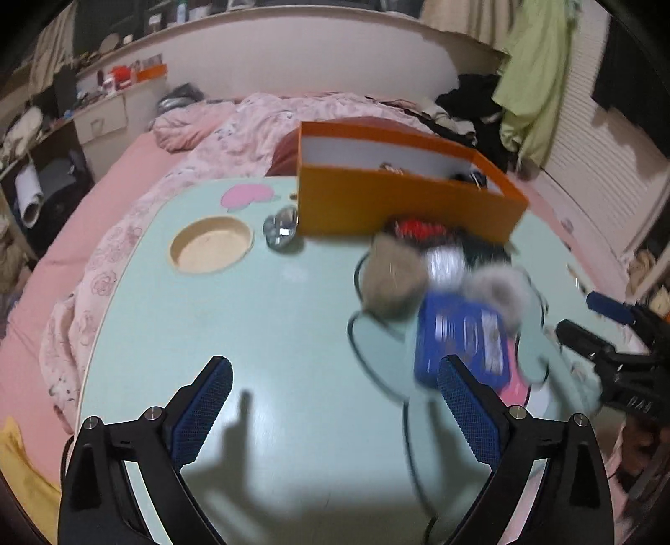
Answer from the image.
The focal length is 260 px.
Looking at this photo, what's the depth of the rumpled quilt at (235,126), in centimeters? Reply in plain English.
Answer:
The distance from the camera to the rumpled quilt at (235,126) is 58.3 centimeters.
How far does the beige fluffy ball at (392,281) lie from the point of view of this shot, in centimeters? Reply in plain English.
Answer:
In this image, the depth of the beige fluffy ball at (392,281) is roughly 15.4 centimeters.
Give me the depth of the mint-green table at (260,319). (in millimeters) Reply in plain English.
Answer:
From where the picture was taken, the mint-green table at (260,319) is about 160 millimeters away.
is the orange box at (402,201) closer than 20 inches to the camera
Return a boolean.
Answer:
true
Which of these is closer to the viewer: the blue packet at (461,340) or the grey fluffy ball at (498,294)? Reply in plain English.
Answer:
Looking at the blue packet at (461,340) and the grey fluffy ball at (498,294), the camera sits closer to the blue packet.
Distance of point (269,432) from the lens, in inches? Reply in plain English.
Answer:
Point (269,432) lies at roughly 4.5 inches from the camera.
